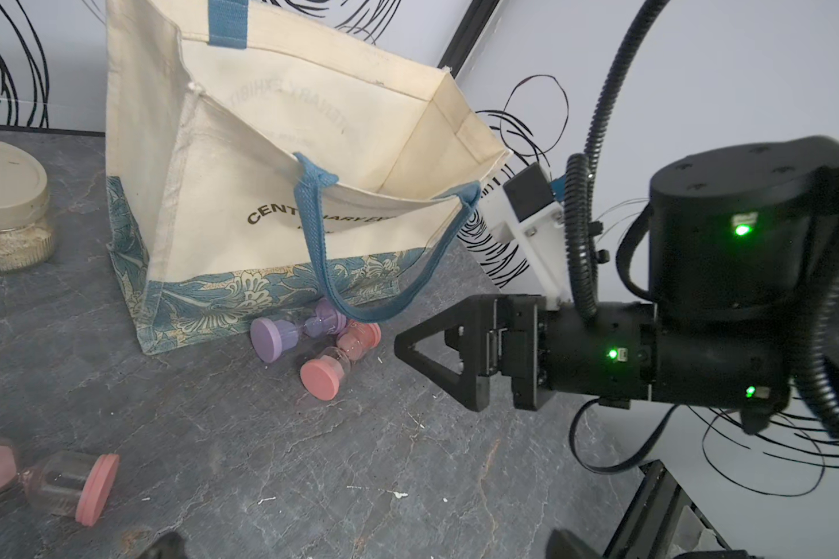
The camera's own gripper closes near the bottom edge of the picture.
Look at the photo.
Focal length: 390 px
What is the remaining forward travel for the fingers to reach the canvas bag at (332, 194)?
~22.2 centimeters.

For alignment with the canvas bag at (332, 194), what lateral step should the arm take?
2.3 centimeters to the left.

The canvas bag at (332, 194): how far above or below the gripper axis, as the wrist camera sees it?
4.2 centimeters up.

